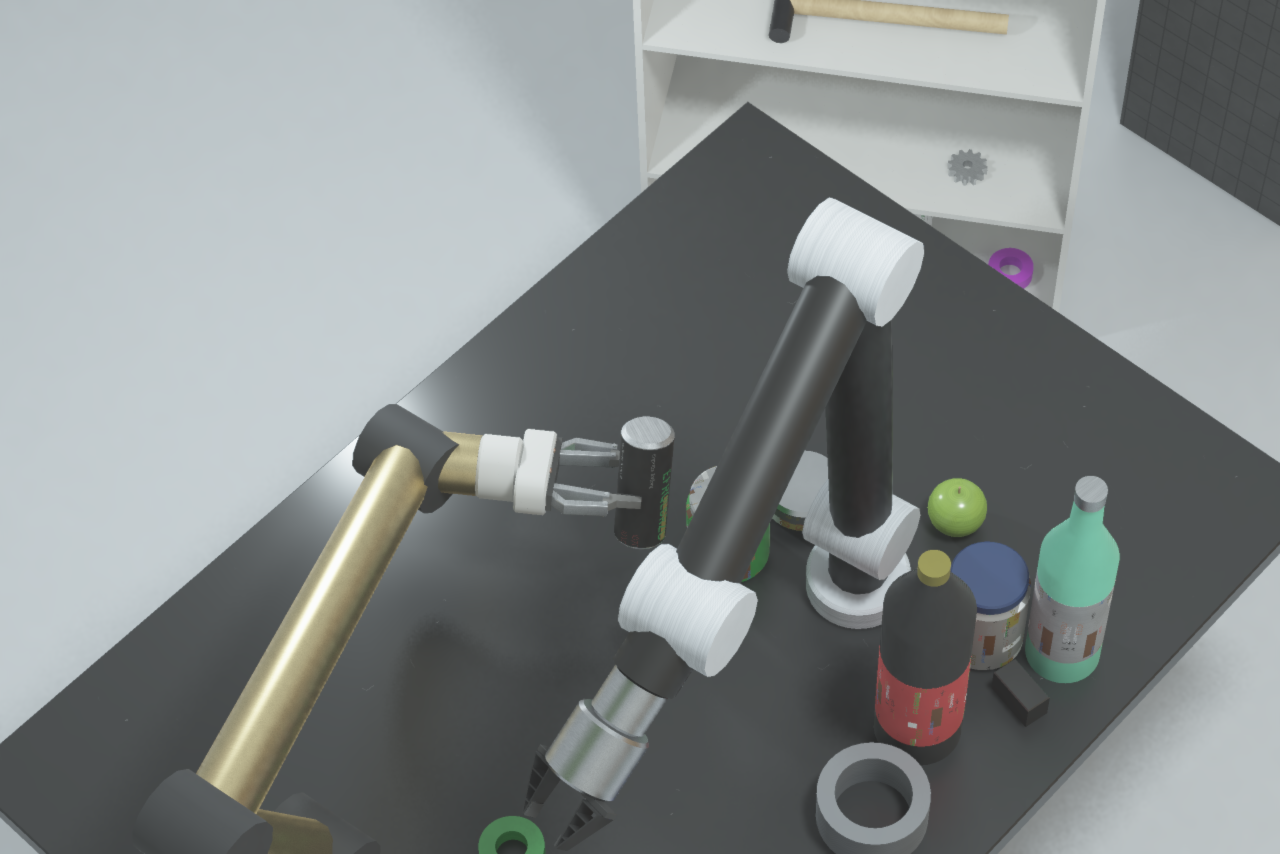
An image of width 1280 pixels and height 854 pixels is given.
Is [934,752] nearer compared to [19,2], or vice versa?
[934,752]

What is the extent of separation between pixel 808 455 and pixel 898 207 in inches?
14.85

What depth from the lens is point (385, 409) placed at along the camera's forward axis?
298.2cm

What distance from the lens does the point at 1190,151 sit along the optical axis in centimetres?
415.3

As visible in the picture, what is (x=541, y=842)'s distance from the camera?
2890 mm

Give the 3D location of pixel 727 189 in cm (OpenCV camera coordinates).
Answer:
(9.9, -27.0, 336.7)

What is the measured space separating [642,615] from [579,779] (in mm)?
151

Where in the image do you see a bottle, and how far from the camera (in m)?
[1073, 590], 2.848 m

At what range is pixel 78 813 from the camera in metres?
2.943

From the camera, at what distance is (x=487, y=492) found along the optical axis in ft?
9.738

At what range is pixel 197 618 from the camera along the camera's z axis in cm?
306.7

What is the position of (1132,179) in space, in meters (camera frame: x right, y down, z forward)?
(0.694, -0.349, 4.176)

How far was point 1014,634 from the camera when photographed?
9.712ft

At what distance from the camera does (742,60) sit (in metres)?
3.654

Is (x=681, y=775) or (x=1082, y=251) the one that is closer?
(x=681, y=775)

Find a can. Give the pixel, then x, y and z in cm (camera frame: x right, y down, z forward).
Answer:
[644, 481], at (0.4, 5.4, 294.8)

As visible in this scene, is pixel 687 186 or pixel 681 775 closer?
pixel 681 775

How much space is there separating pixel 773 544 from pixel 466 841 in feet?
1.508

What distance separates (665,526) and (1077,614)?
42.6 cm
